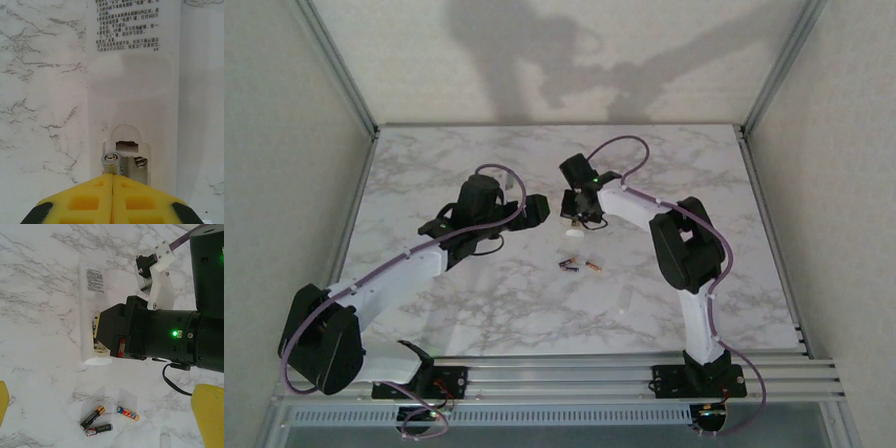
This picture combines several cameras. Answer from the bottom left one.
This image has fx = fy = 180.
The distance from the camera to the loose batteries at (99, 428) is 26.4 centimeters.
